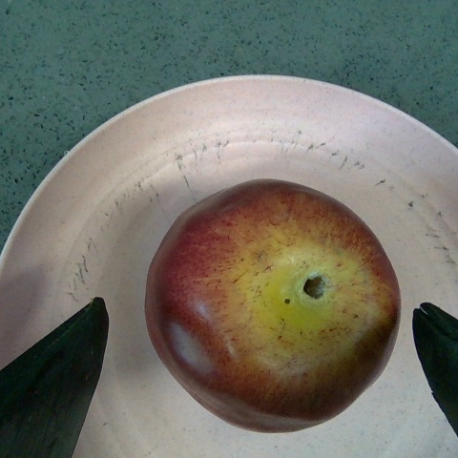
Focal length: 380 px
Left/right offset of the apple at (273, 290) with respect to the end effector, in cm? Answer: 0.4 to the right
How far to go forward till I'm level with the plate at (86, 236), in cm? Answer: 6.1
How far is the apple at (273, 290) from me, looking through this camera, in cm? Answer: 9.5
